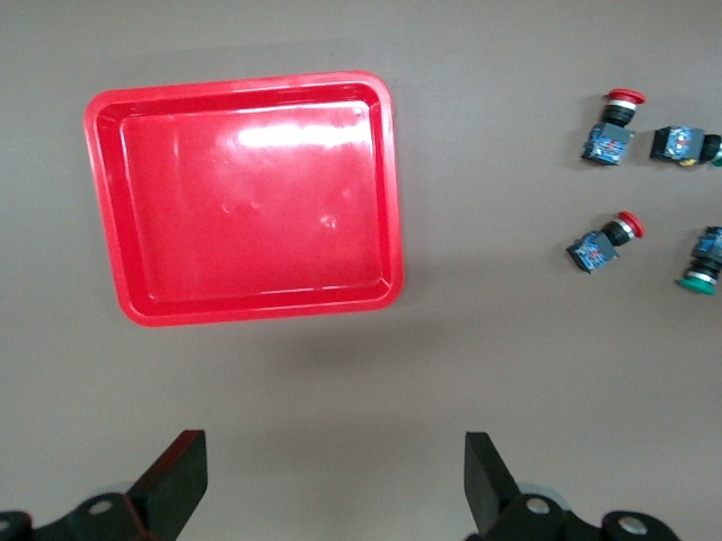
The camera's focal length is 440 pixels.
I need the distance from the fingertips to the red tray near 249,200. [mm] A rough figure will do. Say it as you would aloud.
three hundred ninety-eight millimetres

